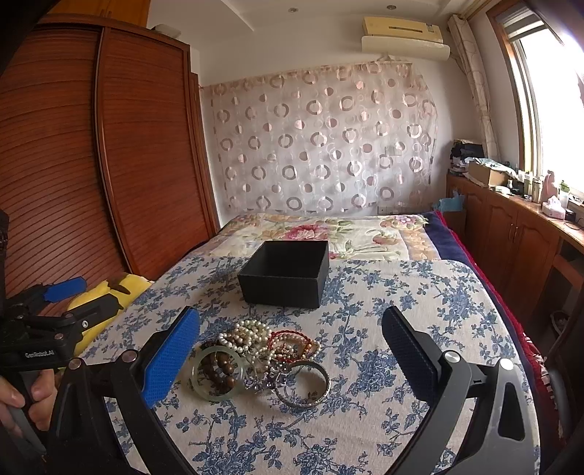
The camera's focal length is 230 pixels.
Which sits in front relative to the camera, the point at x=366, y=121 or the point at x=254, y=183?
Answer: The nearer one is the point at x=366, y=121.
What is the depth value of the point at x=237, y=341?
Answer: Roughly 0.9 feet from the viewpoint.
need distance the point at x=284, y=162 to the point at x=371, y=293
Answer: Best guess: 6.6 feet.
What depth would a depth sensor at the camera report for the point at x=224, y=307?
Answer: Estimated at 1.2 feet.
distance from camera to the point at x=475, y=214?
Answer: I'd estimate 4.3 feet.
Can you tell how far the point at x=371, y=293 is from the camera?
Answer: Estimated at 1.1 feet.
